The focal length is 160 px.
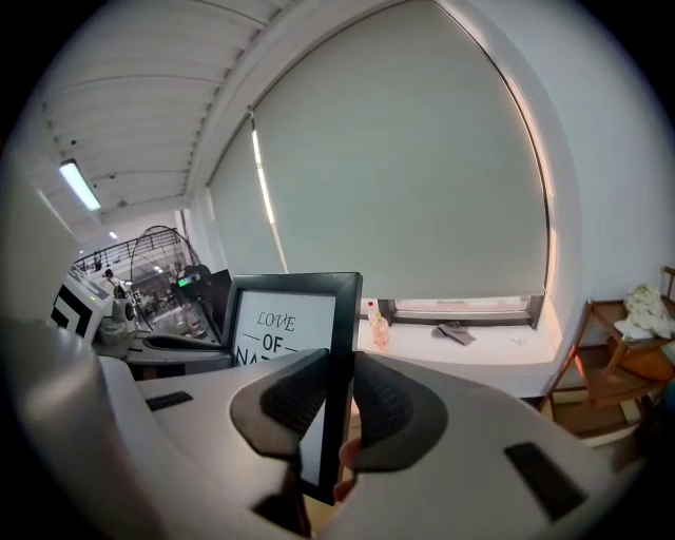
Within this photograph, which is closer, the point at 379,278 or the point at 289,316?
the point at 289,316

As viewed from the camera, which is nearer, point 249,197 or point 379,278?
point 379,278

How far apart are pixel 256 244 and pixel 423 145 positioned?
1957 mm

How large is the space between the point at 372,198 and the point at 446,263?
592mm

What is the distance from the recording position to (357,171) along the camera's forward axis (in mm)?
941

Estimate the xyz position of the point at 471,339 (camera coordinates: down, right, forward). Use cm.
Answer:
(43.1, 83.1, 78.5)

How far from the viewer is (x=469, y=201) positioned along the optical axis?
658 millimetres

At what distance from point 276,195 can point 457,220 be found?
149.5 cm

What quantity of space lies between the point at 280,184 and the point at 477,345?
197.2 cm

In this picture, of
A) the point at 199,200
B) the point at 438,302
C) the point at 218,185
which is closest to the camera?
the point at 438,302

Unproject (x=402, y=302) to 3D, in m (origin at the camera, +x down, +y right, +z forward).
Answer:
(0.257, 0.509, 1.227)

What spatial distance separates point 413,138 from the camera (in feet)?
2.275

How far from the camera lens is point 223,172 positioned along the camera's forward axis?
6.483 ft

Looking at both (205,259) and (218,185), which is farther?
(205,259)

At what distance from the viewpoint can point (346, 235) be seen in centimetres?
113.9

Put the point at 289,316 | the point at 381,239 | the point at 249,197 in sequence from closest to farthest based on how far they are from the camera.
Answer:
the point at 289,316
the point at 381,239
the point at 249,197

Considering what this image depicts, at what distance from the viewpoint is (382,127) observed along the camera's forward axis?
29.72 inches

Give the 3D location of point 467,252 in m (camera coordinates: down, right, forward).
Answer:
(-0.098, 0.708, 0.740)

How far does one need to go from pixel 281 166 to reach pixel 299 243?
0.753 m

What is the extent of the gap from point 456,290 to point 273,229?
168.4 centimetres

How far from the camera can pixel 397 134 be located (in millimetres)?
731

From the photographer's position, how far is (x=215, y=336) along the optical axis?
3.515ft

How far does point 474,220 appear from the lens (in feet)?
2.213
